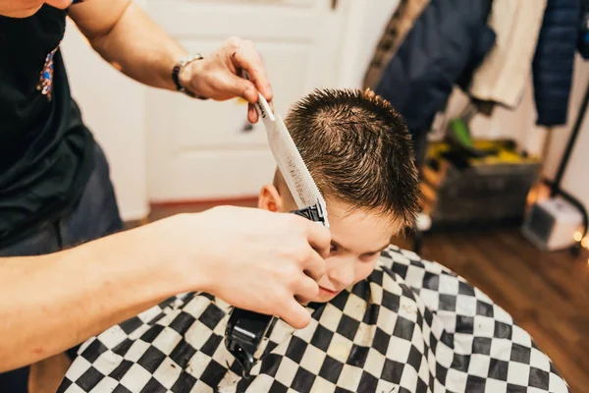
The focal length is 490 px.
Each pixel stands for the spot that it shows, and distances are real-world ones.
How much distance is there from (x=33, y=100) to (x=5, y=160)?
123 millimetres

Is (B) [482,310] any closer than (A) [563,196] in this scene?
Yes

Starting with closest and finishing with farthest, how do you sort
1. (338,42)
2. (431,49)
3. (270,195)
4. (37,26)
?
1. (37,26)
2. (270,195)
3. (431,49)
4. (338,42)

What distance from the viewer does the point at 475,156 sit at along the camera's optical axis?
2.69m

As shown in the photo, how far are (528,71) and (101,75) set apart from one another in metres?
1.88

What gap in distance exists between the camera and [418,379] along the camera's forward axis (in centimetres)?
100

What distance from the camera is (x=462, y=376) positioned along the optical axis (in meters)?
1.05

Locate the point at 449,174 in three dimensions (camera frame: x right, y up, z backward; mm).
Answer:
(832, 119, -2613)

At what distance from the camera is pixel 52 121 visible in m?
1.01

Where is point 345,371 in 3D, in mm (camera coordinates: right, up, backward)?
(106, -367, -1017)

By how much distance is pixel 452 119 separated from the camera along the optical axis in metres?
2.91

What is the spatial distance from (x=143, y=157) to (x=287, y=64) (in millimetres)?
891

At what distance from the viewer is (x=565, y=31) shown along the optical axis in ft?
6.62

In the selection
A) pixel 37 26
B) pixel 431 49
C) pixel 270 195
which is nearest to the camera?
pixel 37 26

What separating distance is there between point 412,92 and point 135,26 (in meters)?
1.22

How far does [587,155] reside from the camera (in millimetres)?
2896

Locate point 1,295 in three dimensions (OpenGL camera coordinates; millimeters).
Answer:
(-309, -104, -512)

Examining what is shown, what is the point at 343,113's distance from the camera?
3.25 feet

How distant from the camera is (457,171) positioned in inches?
102

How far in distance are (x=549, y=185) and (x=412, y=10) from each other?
1.70 m

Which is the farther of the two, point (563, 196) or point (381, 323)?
point (563, 196)

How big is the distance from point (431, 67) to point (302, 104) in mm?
1101

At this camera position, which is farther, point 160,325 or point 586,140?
point 586,140
